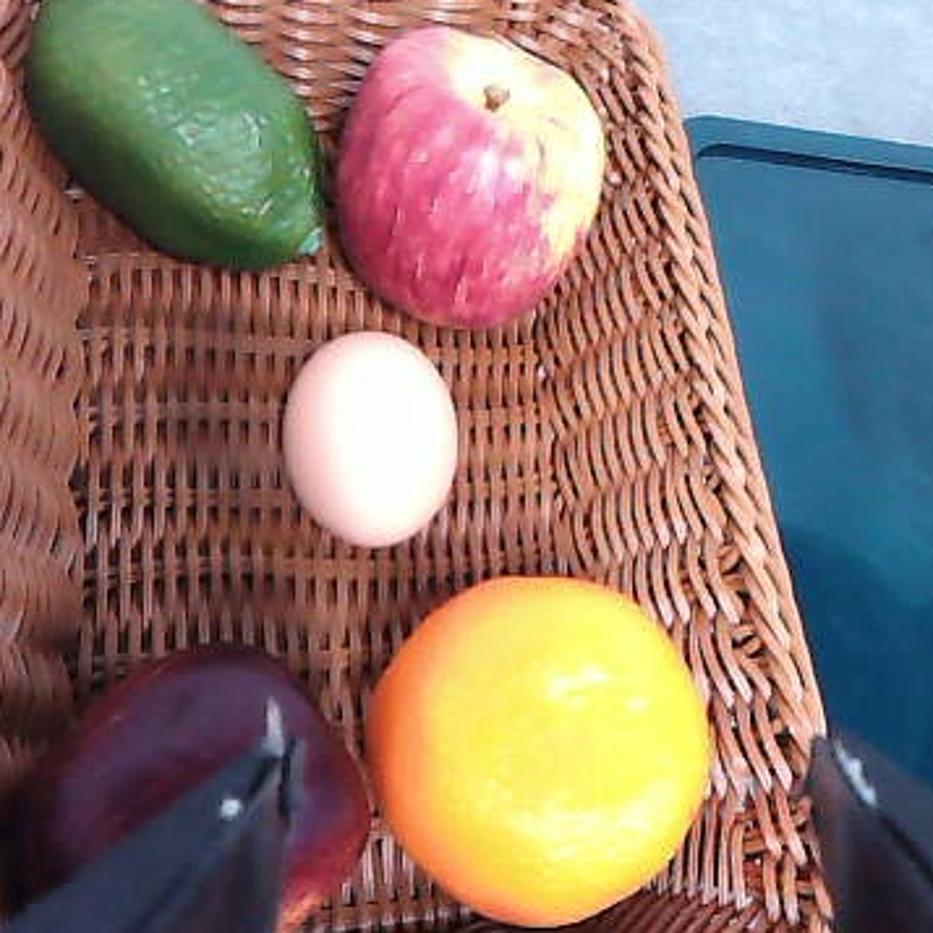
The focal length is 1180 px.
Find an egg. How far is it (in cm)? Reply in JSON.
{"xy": [367, 414], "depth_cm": 28.7}
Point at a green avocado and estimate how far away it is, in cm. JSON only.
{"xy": [163, 113], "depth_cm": 28.8}
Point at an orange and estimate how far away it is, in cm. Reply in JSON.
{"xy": [537, 735], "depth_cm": 25.0}
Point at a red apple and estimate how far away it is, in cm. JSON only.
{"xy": [471, 145], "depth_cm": 29.2}
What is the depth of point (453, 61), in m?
0.307
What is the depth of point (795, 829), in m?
0.275
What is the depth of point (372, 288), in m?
0.332
